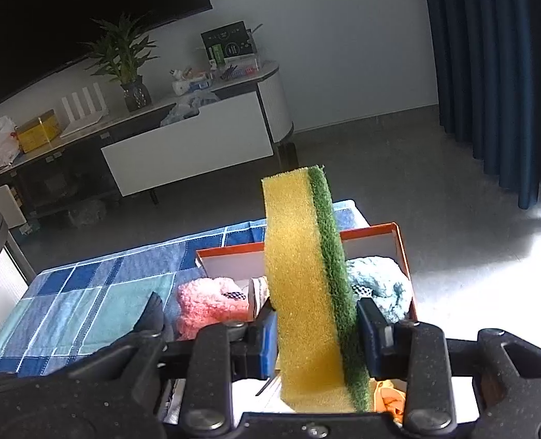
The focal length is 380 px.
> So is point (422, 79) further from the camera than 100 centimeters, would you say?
Yep.
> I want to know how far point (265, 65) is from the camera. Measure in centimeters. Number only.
142.5
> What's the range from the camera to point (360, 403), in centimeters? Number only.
11.6
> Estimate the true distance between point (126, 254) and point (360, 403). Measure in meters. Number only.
0.550
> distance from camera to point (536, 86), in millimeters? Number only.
759
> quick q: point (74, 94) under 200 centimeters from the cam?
Yep.
